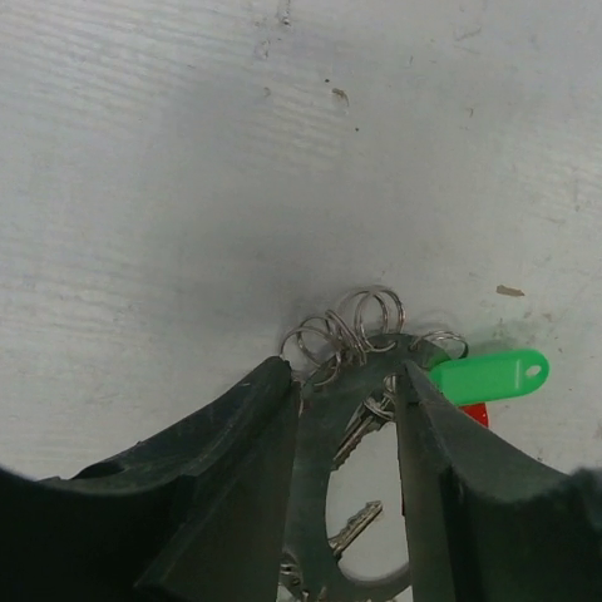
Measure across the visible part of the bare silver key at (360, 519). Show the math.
Real span ≈ 3.0 cm
Endpoints: (332, 550), (379, 500)
Span in the image = sqrt((379 - 332)^2 + (550 - 500)^2) = 69 px
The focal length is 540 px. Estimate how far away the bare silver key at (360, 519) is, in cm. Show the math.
Depth = focal length * real span / span in the image = 540 * 3.0 / 69 = 23.5 cm
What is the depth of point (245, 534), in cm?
8.9
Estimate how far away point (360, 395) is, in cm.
20.5
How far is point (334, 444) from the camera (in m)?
0.211
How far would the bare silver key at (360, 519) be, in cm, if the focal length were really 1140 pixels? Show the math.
Depth = focal length * real span / span in the image = 1140 * 3.0 / 69 = 49.6 cm
